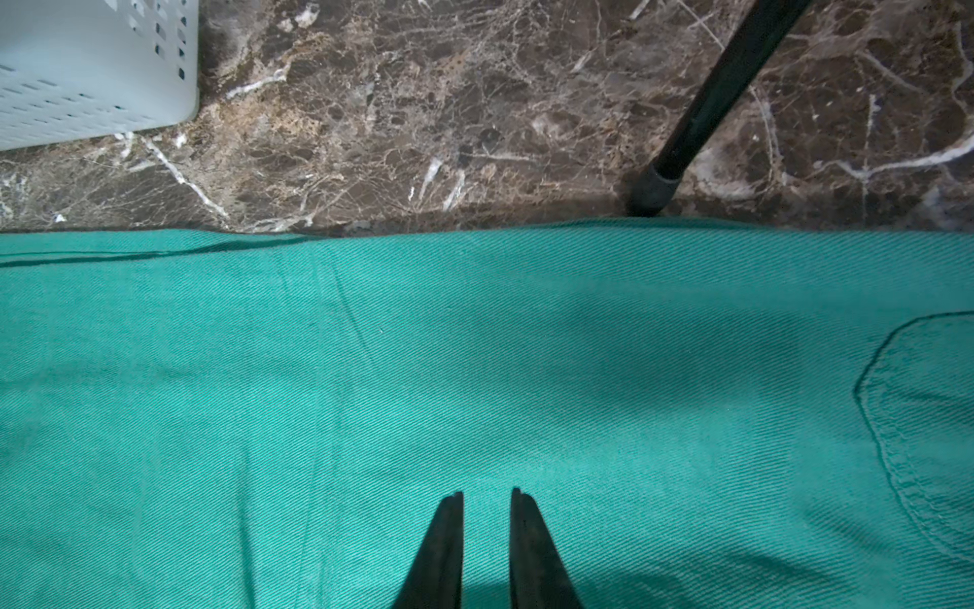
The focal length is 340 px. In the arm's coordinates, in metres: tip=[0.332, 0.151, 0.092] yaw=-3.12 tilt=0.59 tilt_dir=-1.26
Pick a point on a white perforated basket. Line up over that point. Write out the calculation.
White perforated basket: pixel (96, 60)
Where the gripper would land: (511, 437)
Error right in the picture ≈ -0.187 m
Error up in the picture ≈ 0.163 m
Picture right, in the arm's axes = (cos(yaw), sin(yaw)) = (cos(-3.12), sin(-3.12)) = (-1.000, -0.022)
Picture up, in the arm's axes = (-sin(yaw), cos(yaw)) = (0.022, -1.000)
Move = error right × picture right + error up × picture up = -0.187 × (-1.000, -0.022) + 0.163 × (0.022, -1.000) = (0.191, -0.159) m
New position = tip + move = (0.332, 0.151) + (0.191, -0.159) = (0.523, -0.008) m
Distance to move = √(0.191² + (-0.159)²) = 0.249 m
Lined up already (within 0.02 m)? 0.249 ≥ 0.02, so no
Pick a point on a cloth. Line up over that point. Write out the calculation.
Cloth: pixel (718, 387)
Where the gripper would land: (511, 437)
Error right in the picture ≈ 0.095 m
Error up in the picture ≈ 0.024 m
Picture right, in the arm's axes = (cos(yaw), sin(yaw)) = (cos(-3.12), sin(-3.12)) = (-1.000, -0.022)
Picture up, in the arm's axes = (-sin(yaw), cos(yaw)) = (0.022, -1.000)
Move = error right × picture right + error up × picture up = 0.095 × (-1.000, -0.022) + 0.024 × (0.022, -1.000) = (-0.094, -0.026) m
New position = tip + move = (0.332, 0.151) + (-0.094, -0.026) = (0.238, 0.125) m
Distance to move = √((-0.094)² + (-0.026)²) = 0.098 m
Lined up already (within 0.02 m)? 0.098 ≥ 0.02, so no
